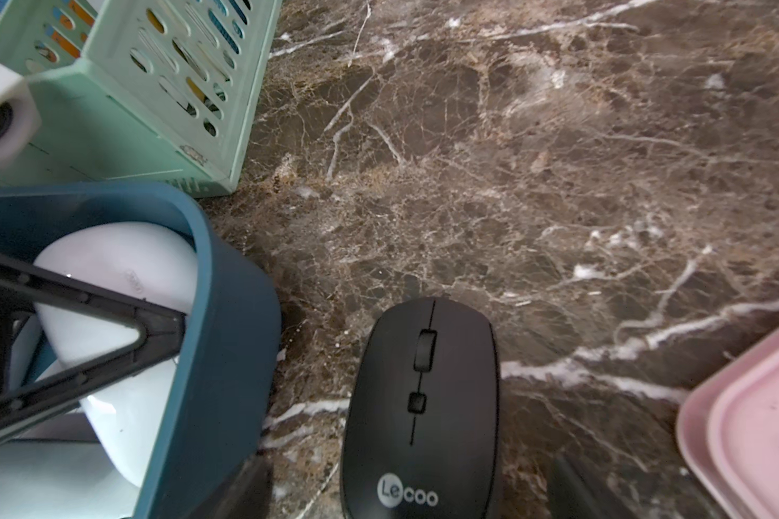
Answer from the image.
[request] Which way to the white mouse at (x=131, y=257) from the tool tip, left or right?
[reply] left
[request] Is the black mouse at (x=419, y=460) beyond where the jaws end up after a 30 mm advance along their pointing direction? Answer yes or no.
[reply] no
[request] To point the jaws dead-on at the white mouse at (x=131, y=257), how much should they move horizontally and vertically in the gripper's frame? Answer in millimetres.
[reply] 109 to the left and 31 up
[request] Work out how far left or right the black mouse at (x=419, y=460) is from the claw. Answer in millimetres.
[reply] 5 to the right
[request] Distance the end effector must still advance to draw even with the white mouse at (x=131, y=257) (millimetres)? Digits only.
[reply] 65
